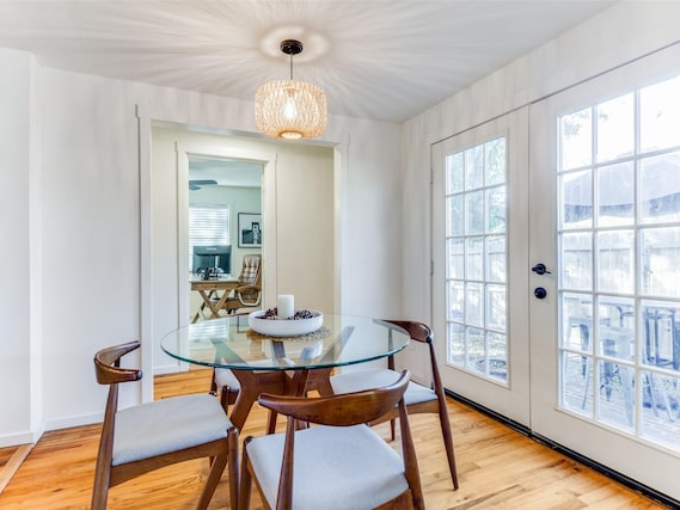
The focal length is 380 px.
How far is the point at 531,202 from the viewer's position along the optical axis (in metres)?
2.23

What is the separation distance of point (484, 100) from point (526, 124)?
1.36ft

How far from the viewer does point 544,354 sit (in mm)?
2160

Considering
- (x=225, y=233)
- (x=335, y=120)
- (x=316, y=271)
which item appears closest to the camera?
(x=335, y=120)

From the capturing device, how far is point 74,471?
74.5 inches

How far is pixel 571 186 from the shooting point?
204cm

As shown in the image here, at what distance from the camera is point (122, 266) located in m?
2.49

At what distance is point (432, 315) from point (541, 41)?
6.40 feet

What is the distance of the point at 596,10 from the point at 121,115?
278 cm

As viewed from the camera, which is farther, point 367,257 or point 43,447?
point 367,257

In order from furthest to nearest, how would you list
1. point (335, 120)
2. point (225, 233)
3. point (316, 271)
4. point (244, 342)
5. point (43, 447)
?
point (225, 233), point (316, 271), point (335, 120), point (43, 447), point (244, 342)

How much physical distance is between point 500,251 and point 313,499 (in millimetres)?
1951

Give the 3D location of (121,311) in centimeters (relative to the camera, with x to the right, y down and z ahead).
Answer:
(-146, 37, 249)

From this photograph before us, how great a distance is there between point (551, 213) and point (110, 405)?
2237 millimetres

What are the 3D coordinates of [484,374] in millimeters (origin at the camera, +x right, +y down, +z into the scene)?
(974, 807, 2578)

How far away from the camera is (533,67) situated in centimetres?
221

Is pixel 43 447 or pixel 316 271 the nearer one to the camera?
pixel 43 447

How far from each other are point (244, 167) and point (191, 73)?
3.24 metres

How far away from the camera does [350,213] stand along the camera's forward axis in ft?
10.7

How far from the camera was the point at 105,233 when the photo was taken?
2.46 m

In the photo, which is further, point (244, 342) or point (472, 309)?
point (472, 309)

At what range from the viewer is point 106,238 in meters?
2.46

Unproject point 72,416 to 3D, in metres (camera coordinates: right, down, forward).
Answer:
(-1.71, 1.03, 2.37)
